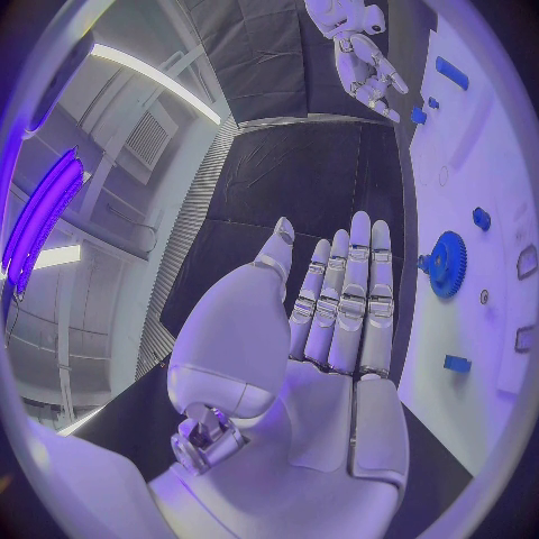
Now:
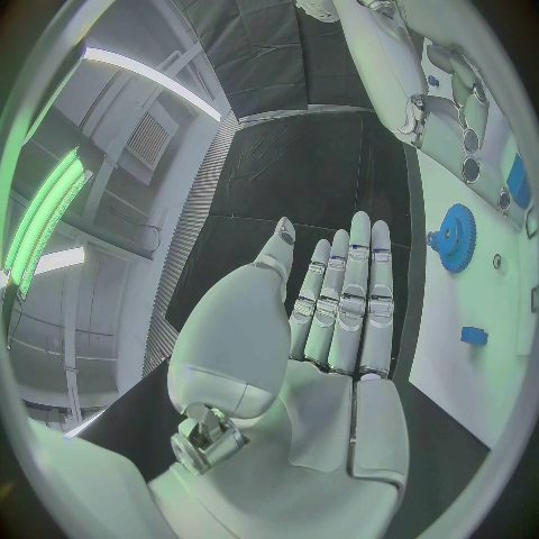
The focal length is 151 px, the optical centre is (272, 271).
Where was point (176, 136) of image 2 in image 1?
[176, 137]
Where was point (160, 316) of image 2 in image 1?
[154, 317]
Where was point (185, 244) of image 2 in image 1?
[181, 246]
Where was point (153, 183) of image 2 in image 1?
[150, 183]
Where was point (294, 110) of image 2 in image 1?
[294, 118]
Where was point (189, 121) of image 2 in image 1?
[188, 123]
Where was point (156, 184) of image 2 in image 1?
[154, 184]
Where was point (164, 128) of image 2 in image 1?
[164, 128]
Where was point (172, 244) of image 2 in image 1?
[168, 245]
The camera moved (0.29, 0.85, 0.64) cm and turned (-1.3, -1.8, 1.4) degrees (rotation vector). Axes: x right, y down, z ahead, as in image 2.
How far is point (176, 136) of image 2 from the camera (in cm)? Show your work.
Match in image 1: (176, 137)
Lens distortion: too large to triangulate
Estimated depth ≈ 149.2 cm
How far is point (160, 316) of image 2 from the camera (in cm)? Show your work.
Match in image 1: (154, 317)
Lens distortion: too large to triangulate
Estimated depth ≈ 116.9 cm
